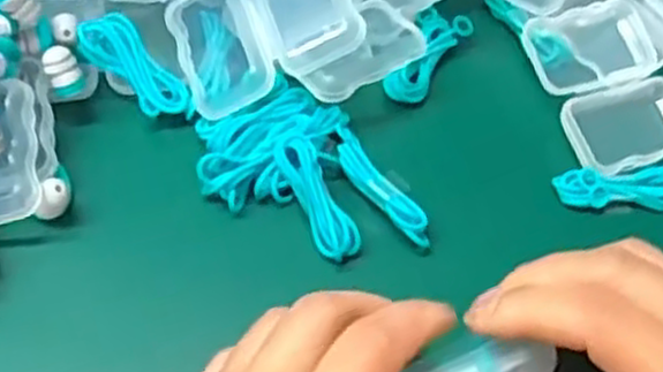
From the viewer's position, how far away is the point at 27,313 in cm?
30.9

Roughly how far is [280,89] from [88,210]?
0.299 ft

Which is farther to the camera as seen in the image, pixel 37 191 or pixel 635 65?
pixel 635 65

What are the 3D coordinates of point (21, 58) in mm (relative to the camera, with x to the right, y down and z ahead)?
(-120, -50, 336)

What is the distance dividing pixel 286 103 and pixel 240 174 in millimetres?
40

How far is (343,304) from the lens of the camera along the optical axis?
0.270 m

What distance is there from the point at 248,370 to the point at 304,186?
0.090m

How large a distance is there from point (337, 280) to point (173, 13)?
12.9 centimetres

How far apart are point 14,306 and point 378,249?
13.6 cm

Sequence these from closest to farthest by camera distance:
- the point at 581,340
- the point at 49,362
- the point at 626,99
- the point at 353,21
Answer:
the point at 581,340 → the point at 49,362 → the point at 353,21 → the point at 626,99

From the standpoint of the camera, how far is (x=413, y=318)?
0.851ft

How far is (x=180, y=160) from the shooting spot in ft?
1.147

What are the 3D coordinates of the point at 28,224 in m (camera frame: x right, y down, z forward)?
(-0.113, 0.014, 0.323)

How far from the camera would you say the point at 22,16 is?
1.070ft

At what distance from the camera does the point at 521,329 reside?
0.849 ft

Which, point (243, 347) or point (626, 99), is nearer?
point (243, 347)

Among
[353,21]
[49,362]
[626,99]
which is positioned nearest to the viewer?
[49,362]

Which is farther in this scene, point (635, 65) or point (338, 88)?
point (635, 65)

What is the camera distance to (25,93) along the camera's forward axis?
0.324 metres

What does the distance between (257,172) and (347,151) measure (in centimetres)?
3.7

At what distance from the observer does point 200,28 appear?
0.378m

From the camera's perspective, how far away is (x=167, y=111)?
1.156 ft

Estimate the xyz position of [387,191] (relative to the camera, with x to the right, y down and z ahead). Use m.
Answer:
(0.022, 0.002, 0.337)
